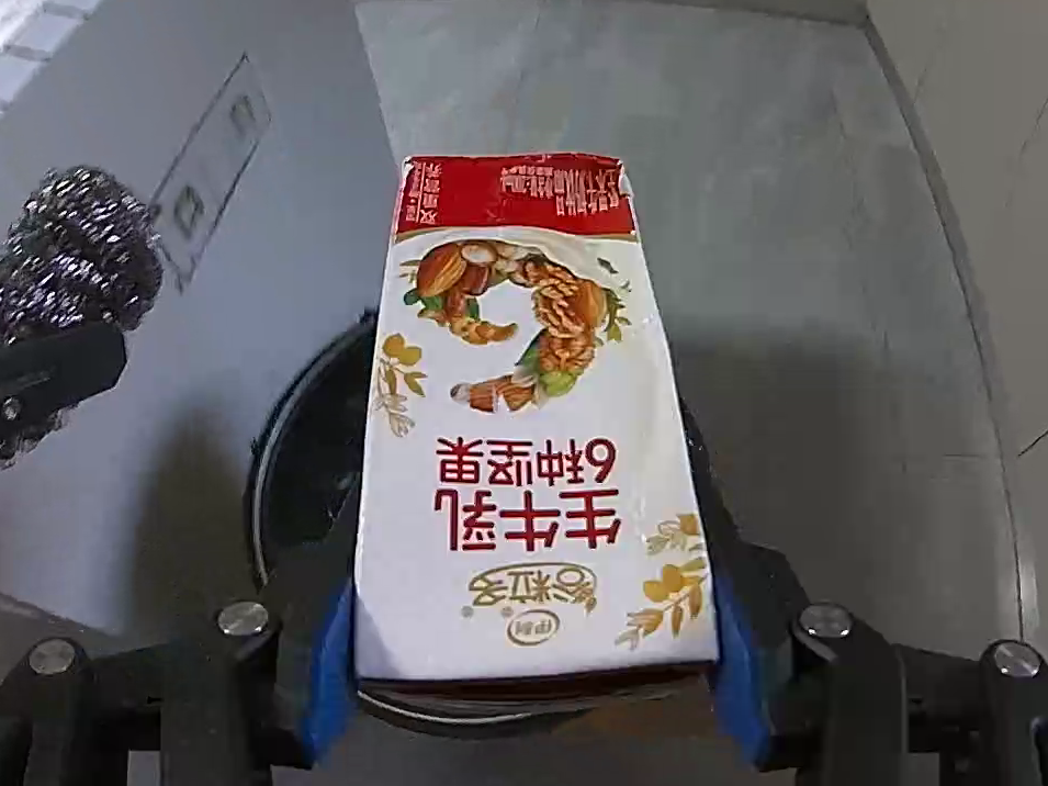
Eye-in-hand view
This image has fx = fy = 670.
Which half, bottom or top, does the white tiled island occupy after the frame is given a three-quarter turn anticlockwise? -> top
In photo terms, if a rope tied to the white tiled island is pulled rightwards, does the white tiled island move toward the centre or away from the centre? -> toward the centre
